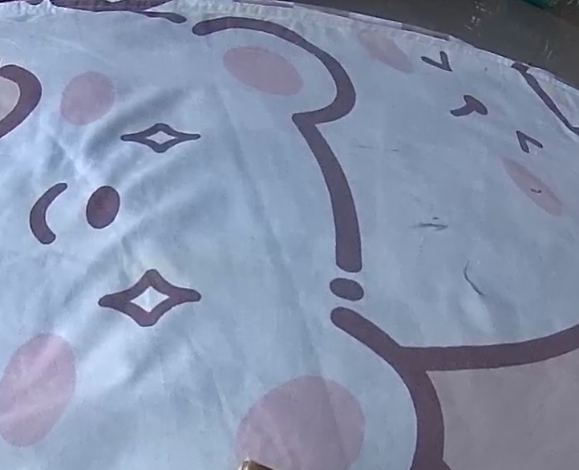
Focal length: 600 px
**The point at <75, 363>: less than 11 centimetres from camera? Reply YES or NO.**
NO

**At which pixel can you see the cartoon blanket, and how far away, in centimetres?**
<47, 226>, 23.7 centimetres

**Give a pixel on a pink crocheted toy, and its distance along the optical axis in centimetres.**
I can't find the pink crocheted toy in this picture.

